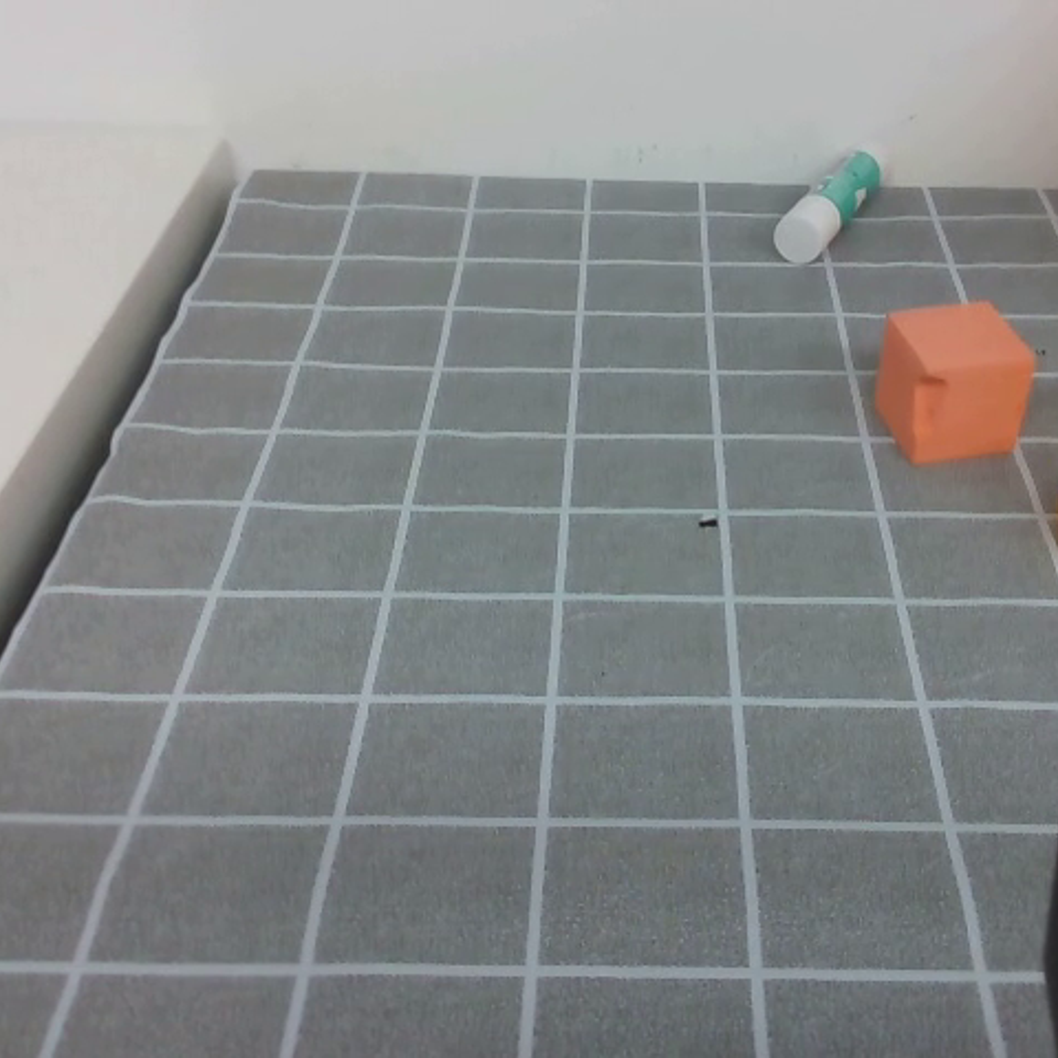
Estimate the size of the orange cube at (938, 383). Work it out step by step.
Actual size: about 5.2 cm
Endpoints: (876, 390), (1032, 374)
Apparent size = sqrt((1032 - 876)^2 + (390 - 374)^2) = 157 px
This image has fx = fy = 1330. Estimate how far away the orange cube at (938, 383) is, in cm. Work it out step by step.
Distance = focal length * actual size / apparent size = 1330 * 5.2 / 157 = 44.1 cm
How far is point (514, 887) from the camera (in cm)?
30.5
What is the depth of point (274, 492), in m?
0.41
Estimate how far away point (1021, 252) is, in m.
0.54
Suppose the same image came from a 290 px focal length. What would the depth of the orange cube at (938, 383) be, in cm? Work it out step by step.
Distance = focal length * actual size / apparent size = 290 * 5.2 / 157 = 9.6 cm
